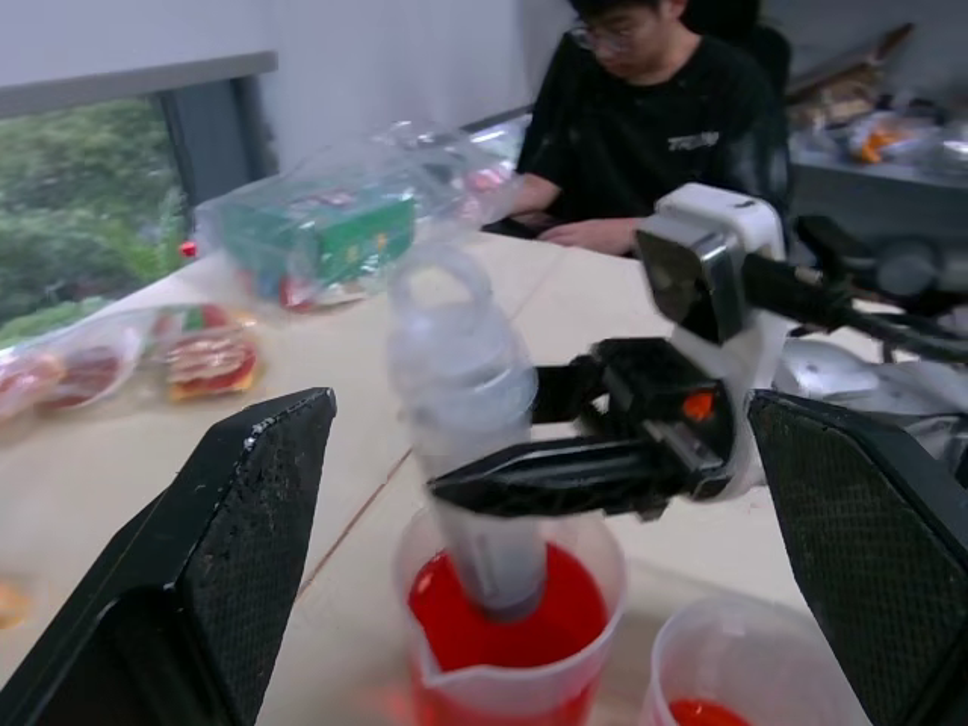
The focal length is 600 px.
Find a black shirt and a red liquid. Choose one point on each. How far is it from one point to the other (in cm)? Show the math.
Black shirt: pixel (651, 120), depth ≈ 102.9 cm
Red liquid: pixel (501, 632), depth ≈ 24.0 cm
Offset across the image ≈ 60.7 cm
Depth offset = 102.9 - 24.0 = 78.9 cm
Straight-line distance = √(offset across the image² + depth offset²) = √(60.7² + 78.9²) = 99.5 cm
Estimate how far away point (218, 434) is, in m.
0.076
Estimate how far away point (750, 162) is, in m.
1.002
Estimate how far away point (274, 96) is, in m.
0.942
